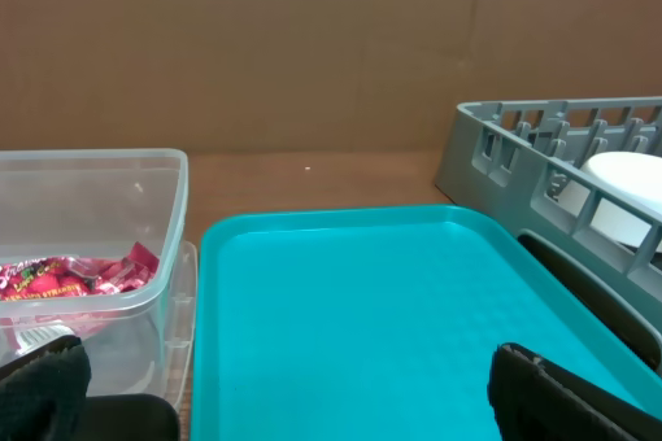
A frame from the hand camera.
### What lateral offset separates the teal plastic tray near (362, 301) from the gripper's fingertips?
6 centimeters to the right

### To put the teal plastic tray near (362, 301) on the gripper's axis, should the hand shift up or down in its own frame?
down

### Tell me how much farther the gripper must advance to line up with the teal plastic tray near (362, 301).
21 centimeters

